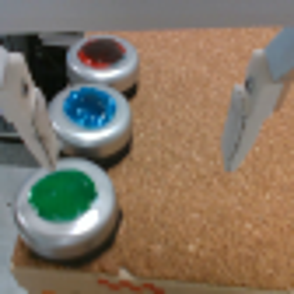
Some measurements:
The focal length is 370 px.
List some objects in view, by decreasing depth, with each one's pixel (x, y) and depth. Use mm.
- red and silver button: [99, 57]; 338 mm
- blue and silver button: [89, 120]; 286 mm
- green and silver button: [71, 211]; 236 mm

